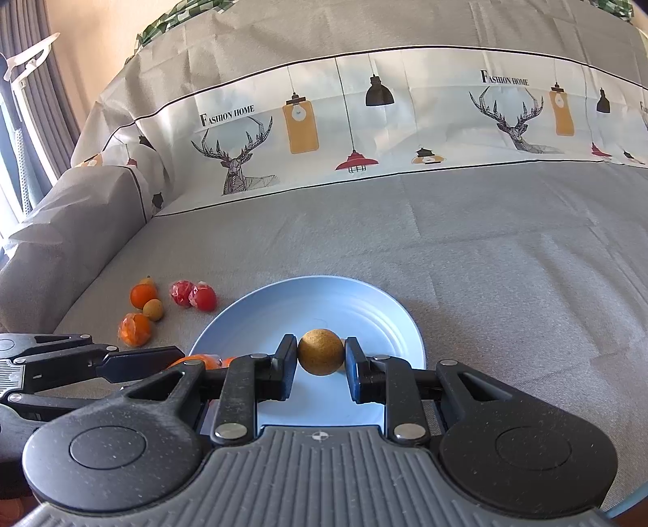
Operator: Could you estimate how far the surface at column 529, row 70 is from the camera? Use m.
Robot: 0.432m
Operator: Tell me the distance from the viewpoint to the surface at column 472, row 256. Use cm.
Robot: 30.8cm
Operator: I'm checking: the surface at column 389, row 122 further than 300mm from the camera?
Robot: yes
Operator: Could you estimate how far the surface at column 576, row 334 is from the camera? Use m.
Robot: 0.197m
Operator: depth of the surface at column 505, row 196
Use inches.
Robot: 15.0in
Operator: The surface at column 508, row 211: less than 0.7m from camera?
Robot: yes
